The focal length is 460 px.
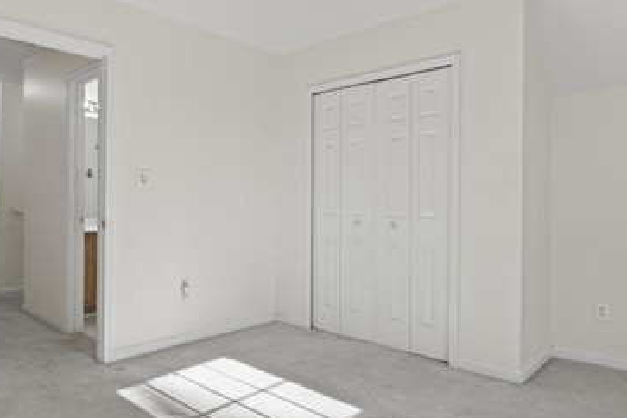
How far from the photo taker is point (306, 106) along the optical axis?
4331mm

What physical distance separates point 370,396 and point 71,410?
5.67 ft

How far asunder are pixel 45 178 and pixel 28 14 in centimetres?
192

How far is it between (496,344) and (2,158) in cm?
577

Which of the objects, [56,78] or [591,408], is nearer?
[591,408]

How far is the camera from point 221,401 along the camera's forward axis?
105 inches

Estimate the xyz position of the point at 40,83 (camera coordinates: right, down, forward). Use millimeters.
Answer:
(-2716, -1243, 4268)

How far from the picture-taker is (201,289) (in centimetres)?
386

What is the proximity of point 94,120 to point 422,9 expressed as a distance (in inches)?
148

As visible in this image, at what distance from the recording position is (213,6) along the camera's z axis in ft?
11.2

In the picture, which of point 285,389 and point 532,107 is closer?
point 285,389

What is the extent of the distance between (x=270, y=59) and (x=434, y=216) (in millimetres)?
2209

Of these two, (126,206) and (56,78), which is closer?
(126,206)

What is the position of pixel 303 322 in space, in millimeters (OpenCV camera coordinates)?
(-126, 1051, 4357)

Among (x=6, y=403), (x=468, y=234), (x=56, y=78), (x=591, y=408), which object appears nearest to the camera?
(x=6, y=403)

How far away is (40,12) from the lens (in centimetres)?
278

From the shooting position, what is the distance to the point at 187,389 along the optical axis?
280cm

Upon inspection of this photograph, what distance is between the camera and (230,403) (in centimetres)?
266

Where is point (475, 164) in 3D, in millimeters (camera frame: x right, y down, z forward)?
(1097, -309, 3400)

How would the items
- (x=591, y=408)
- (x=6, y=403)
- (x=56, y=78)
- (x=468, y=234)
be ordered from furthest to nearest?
(x=56, y=78), (x=468, y=234), (x=591, y=408), (x=6, y=403)

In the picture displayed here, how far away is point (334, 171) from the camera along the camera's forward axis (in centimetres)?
420

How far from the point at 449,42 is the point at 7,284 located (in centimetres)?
553

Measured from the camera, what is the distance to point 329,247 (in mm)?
4265
